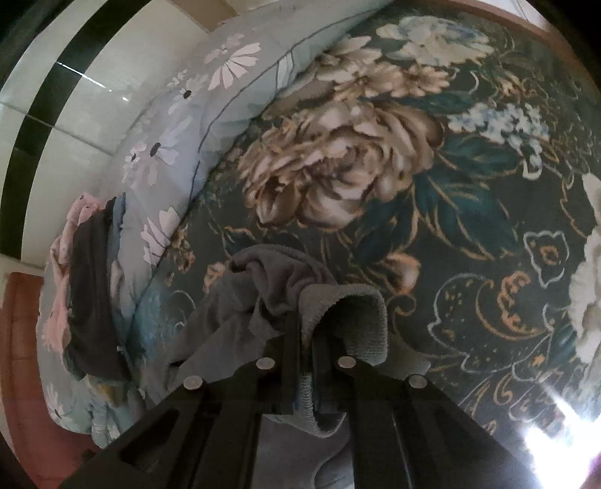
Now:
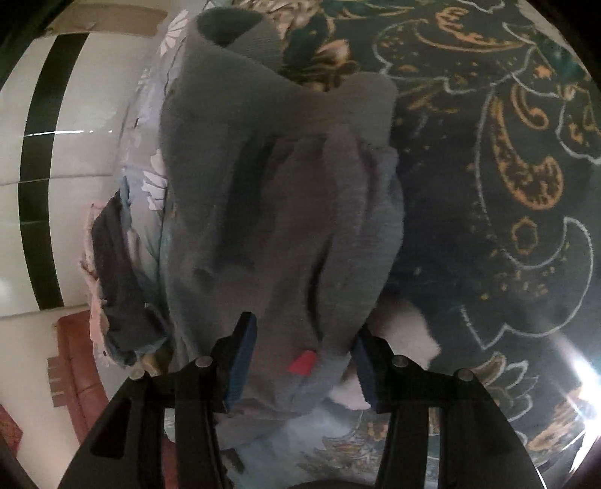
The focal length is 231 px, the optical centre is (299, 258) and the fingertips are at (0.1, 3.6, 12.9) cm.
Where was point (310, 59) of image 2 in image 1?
[377, 261]
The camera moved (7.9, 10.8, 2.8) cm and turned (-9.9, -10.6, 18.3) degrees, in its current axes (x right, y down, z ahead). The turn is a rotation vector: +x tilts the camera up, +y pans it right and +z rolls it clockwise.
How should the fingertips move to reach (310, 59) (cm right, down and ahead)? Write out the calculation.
In image 1: (377, 261)
Lens distortion: too large to triangulate
Estimated depth ≈ 13.6 cm
Right of the camera ≈ 0.8 cm
Down from the camera ≈ -16.1 cm
From the fingertips = (right, down, depth) - fingertips = (0.8, -16.1, 13.6) - (0.1, 3.6, 12.9) = (0.7, -19.7, 0.7) cm
Would the fingertips close on that exact spot? no
